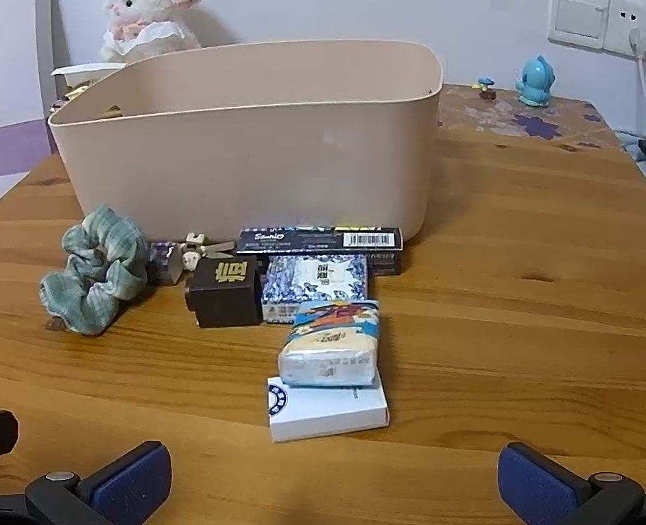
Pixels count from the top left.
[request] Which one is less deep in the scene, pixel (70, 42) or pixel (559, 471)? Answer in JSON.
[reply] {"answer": "pixel (559, 471)"}
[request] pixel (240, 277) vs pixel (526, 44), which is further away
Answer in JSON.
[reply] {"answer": "pixel (526, 44)"}
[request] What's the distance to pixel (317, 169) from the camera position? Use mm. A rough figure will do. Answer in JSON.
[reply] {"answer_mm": 331}
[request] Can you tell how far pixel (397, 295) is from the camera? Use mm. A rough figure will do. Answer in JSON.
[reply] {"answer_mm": 338}
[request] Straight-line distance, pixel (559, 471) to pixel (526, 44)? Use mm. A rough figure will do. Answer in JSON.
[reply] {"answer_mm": 724}
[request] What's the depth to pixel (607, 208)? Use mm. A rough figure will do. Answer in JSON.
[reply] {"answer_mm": 426}
